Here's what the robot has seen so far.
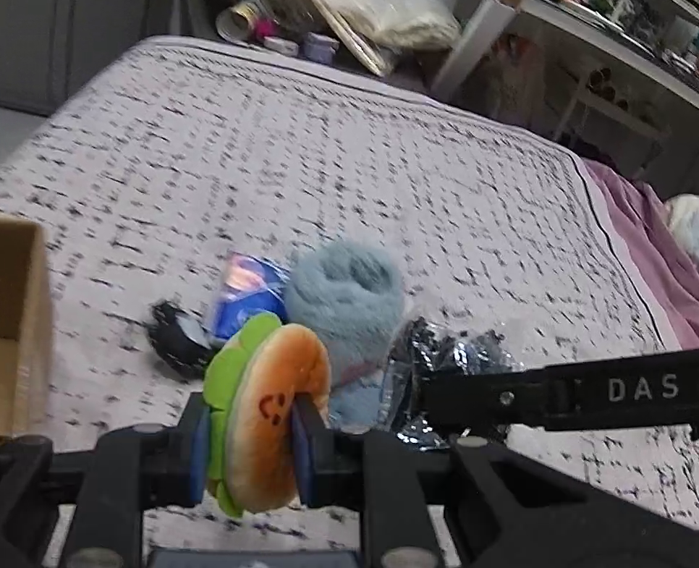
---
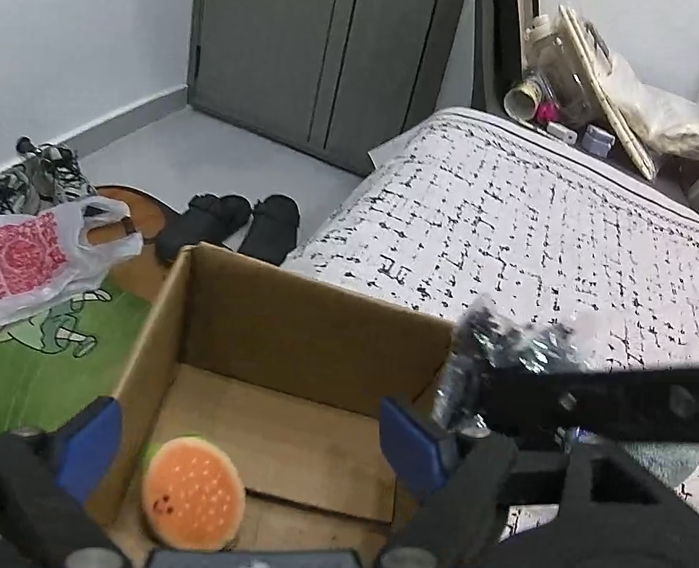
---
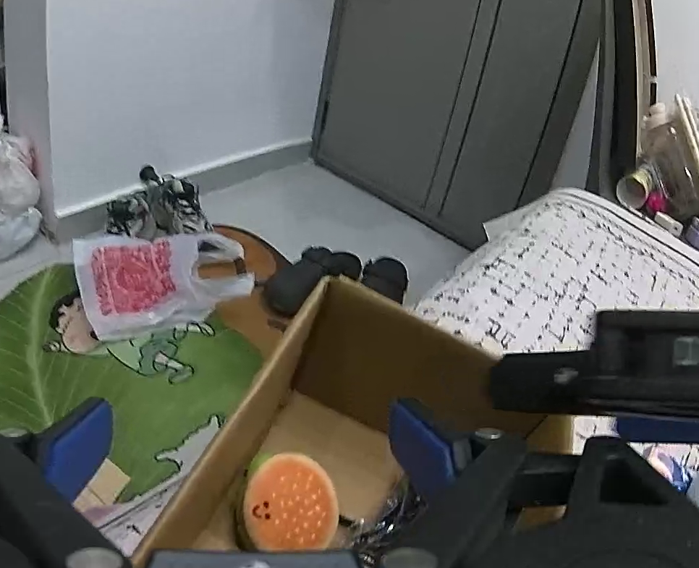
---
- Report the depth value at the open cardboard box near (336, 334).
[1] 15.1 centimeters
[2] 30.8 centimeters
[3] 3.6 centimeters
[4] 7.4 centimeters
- 2
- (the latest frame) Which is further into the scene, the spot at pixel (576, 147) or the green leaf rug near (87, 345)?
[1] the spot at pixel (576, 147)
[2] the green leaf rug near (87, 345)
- 1
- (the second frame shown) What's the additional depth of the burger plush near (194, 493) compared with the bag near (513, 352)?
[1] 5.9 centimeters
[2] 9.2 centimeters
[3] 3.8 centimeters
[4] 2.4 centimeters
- 3
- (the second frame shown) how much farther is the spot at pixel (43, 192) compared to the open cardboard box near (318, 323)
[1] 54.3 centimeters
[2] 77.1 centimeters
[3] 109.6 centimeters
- 2
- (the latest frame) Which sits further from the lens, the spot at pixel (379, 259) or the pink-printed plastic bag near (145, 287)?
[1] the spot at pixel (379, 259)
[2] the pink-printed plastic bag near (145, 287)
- 1
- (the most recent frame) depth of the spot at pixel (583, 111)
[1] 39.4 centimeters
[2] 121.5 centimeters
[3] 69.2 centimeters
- 2
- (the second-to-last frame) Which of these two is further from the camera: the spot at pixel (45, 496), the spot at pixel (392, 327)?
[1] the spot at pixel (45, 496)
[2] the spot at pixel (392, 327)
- 2
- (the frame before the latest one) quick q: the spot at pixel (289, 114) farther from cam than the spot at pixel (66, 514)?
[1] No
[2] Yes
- 2
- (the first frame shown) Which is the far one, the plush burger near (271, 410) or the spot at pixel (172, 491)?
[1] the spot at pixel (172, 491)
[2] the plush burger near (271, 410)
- 2
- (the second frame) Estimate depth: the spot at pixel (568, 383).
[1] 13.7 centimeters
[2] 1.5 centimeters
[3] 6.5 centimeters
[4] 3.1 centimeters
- 1
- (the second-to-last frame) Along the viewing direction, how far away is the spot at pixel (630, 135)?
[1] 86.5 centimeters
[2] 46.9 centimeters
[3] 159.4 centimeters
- 1
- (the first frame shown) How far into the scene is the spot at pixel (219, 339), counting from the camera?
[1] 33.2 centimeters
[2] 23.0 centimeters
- 1
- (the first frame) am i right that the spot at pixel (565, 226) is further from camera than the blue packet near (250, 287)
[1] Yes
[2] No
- 1
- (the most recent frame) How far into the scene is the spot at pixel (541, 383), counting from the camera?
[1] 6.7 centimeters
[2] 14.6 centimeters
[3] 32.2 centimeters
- 2
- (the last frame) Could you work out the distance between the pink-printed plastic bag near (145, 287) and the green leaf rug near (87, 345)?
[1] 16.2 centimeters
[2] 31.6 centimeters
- 1
